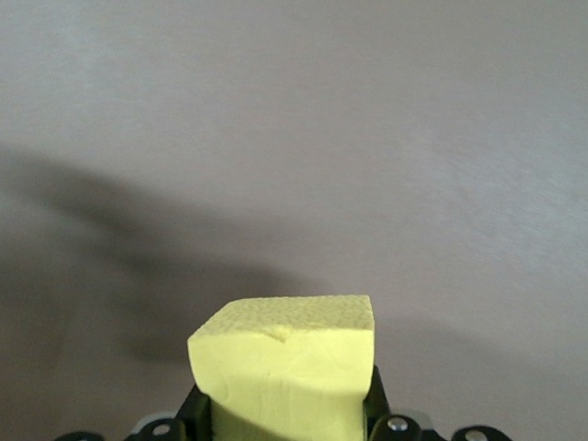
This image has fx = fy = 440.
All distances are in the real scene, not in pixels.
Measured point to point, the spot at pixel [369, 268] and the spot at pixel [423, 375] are 76mm apart.
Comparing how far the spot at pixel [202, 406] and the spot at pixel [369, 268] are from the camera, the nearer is the spot at pixel [202, 406].
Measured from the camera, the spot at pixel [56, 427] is 295mm away.
